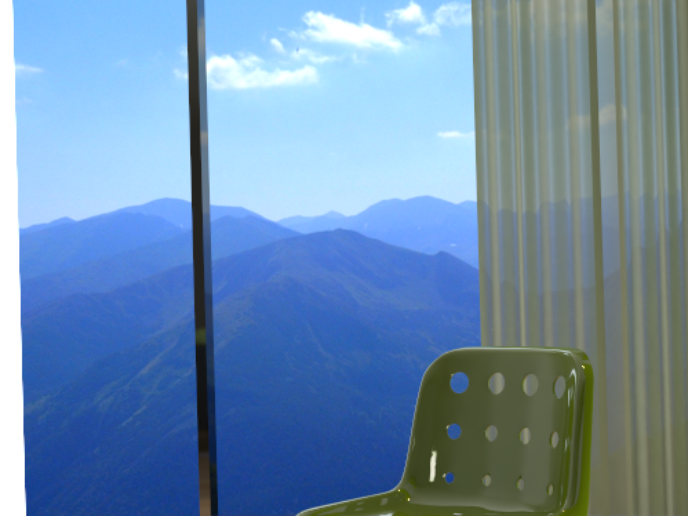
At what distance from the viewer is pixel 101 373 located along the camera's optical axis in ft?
35.0

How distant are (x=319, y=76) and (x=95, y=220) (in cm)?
233

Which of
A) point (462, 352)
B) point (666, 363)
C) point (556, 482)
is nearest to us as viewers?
point (556, 482)

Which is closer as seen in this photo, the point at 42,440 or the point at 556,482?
the point at 556,482

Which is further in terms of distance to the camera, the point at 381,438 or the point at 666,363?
the point at 381,438

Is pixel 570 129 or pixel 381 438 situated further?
pixel 381 438

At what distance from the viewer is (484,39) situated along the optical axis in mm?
4421

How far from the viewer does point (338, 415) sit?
10808mm

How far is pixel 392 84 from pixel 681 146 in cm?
670

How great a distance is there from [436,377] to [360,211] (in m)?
8.20

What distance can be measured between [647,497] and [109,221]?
24.0ft

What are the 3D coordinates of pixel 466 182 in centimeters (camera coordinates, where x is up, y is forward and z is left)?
(66, 1071, -108)

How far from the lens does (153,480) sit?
10.8 meters

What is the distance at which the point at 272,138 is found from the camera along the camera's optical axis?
10915 millimetres

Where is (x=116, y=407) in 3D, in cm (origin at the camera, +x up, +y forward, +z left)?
(-131, 1070, 198)

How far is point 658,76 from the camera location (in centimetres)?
428

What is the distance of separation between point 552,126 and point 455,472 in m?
2.02

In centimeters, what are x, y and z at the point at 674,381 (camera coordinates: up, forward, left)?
(-43, 423, -116)

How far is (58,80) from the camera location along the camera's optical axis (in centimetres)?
1065

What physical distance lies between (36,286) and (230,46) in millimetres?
2701

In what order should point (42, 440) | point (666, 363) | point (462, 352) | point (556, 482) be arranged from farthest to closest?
point (42, 440) > point (666, 363) > point (462, 352) > point (556, 482)

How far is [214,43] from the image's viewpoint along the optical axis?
1094cm

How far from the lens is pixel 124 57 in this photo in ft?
35.5
